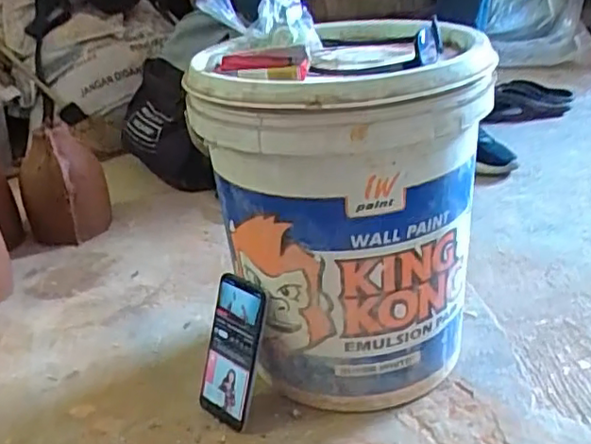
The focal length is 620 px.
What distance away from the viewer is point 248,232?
2.080 ft

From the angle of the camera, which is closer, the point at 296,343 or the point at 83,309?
the point at 296,343

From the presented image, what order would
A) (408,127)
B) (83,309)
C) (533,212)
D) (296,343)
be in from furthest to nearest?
1. (533,212)
2. (83,309)
3. (296,343)
4. (408,127)

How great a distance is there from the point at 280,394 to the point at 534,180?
2.273ft

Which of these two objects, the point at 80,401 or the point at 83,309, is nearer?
the point at 80,401

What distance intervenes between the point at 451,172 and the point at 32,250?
79.0 centimetres

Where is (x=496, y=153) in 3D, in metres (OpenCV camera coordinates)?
(0.386, -0.132, 1.202)

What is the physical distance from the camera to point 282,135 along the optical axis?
21.41 inches

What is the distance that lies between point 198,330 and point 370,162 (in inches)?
16.24

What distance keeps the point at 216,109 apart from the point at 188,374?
34.1cm

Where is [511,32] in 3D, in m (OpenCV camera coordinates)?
(0.698, -0.612, 2.021)

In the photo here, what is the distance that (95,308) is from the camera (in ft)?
2.95

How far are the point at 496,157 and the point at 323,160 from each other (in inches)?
29.31

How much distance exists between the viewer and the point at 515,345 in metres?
0.77

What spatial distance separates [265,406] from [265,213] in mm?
236

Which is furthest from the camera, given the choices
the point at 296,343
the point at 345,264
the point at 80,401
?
the point at 80,401

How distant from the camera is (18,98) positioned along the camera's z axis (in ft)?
4.89

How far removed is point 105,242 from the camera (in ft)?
3.55

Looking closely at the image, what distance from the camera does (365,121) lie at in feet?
1.72

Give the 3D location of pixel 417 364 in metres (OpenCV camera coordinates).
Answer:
(0.132, 0.153, 0.674)

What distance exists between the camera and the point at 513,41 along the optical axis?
6.638ft

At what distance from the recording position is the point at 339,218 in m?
0.58

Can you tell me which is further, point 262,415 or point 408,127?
point 262,415
